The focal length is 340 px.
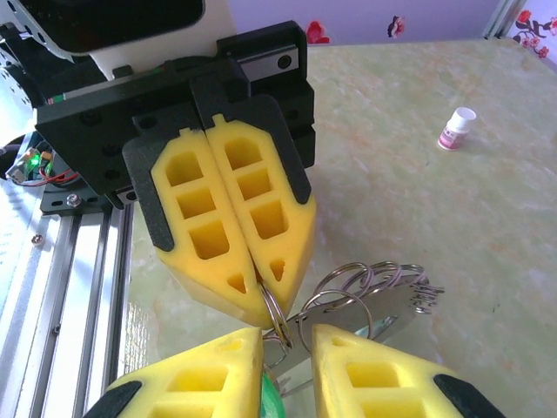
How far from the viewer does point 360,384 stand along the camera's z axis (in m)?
0.07

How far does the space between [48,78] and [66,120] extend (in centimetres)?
23.6

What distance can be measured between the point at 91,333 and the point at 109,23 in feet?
0.88

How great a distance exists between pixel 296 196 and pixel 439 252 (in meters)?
0.29

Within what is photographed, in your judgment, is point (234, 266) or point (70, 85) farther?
point (70, 85)

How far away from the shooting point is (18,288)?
0.988 ft

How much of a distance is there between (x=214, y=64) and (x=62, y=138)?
0.06 m

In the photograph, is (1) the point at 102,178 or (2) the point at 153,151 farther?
(1) the point at 102,178

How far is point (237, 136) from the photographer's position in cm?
11.1

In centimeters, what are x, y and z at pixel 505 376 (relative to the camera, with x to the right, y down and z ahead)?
(18.6, 13.9, 27.9)

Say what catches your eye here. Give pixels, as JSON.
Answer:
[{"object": "green key tag", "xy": [275, 403]}]

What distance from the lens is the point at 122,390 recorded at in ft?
0.20

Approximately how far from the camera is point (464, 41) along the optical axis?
651 millimetres

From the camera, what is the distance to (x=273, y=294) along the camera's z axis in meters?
0.10

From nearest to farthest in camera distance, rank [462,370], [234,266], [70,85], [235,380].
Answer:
[235,380] < [234,266] < [462,370] < [70,85]

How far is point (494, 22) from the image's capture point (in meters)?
0.72

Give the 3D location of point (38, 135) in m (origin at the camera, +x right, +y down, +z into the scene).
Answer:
(-0.306, -0.094, 0.423)

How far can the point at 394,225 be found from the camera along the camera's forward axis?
36.9 centimetres
